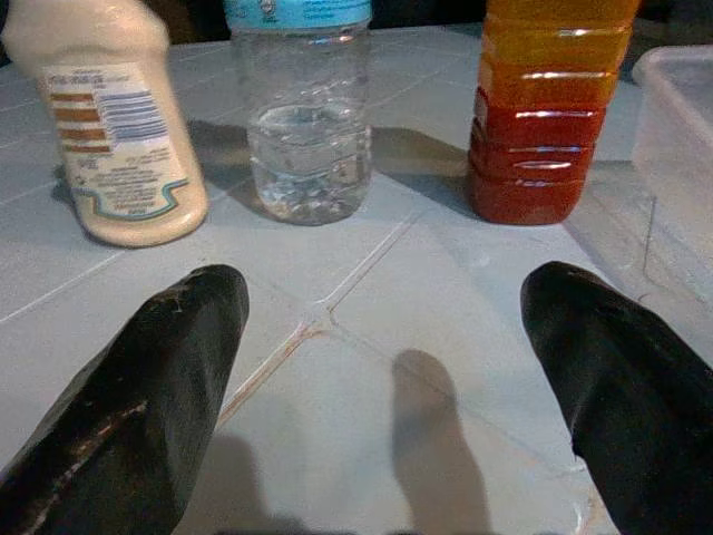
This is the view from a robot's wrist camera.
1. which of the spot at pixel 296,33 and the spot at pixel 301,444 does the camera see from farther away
spot at pixel 296,33
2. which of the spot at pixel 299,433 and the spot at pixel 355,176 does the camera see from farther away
spot at pixel 355,176
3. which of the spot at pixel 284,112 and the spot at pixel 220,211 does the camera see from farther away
spot at pixel 220,211
